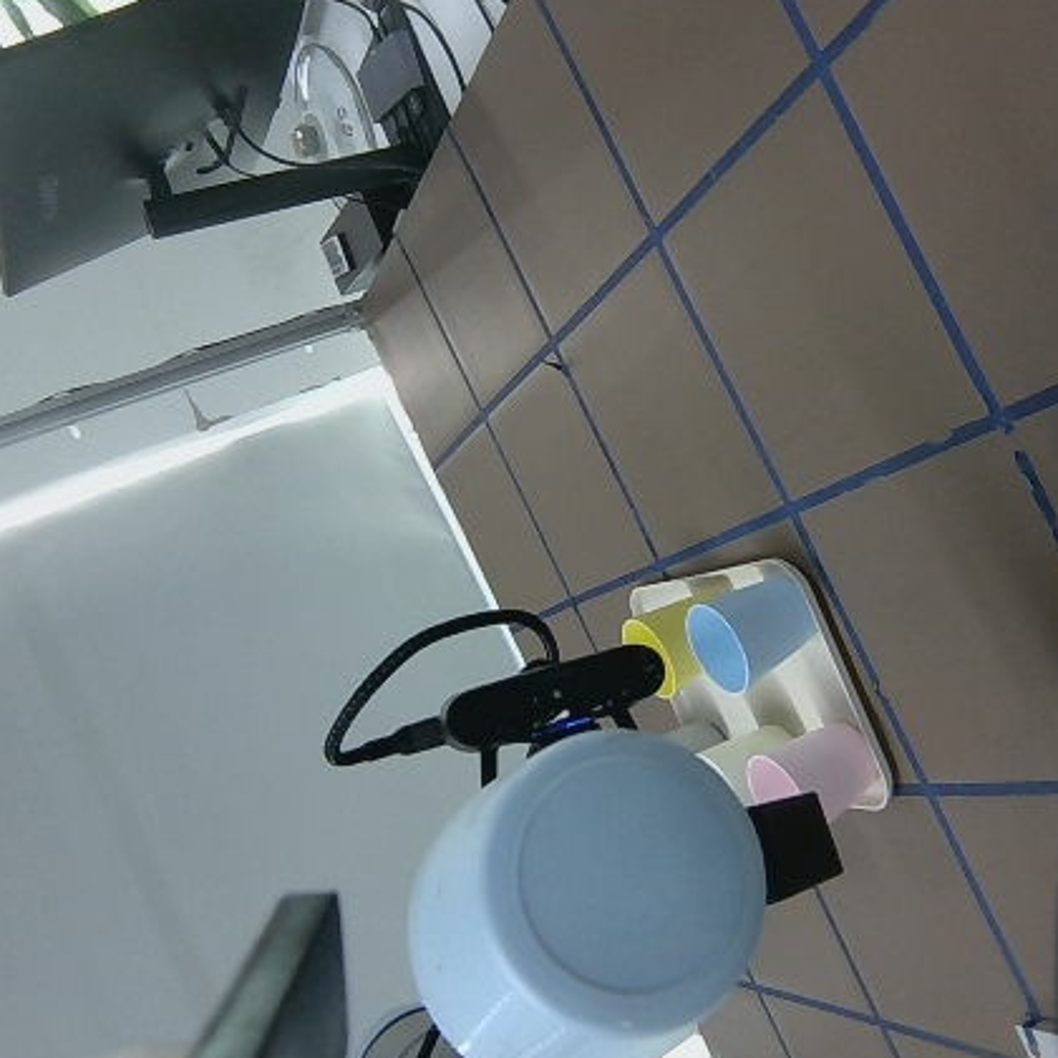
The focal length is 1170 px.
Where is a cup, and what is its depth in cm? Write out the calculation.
Position in the image: (830, 762)
Edges: (796, 736), (831, 819)
Apparent size = √((831 − 796)² + (819 − 736)²) = 90 px
True size ≈ 6.8 cm
Distance from the camera = focal length × true size ÷ apparent size = 1170 × 6.8 ÷ 90 = 88.4 cm
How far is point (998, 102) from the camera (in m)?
0.613
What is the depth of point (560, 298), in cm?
109.3
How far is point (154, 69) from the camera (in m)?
1.109
